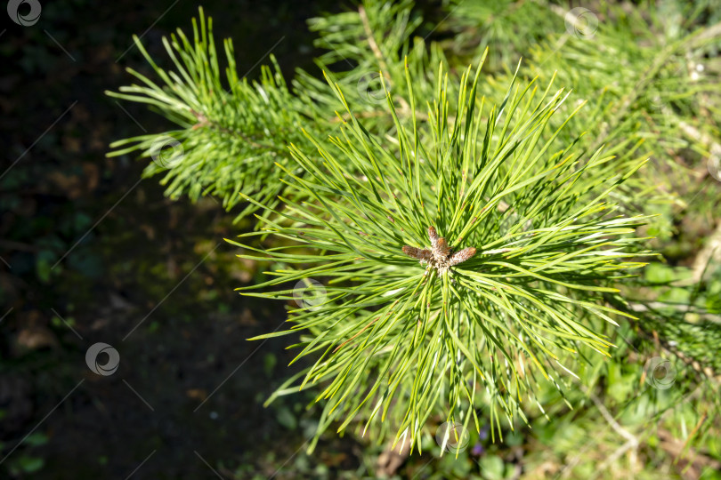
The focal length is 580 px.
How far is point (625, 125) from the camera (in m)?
0.257
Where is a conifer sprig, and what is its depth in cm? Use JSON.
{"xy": [473, 298], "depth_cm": 19.5}
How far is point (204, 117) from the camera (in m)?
0.241
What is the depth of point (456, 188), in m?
0.190
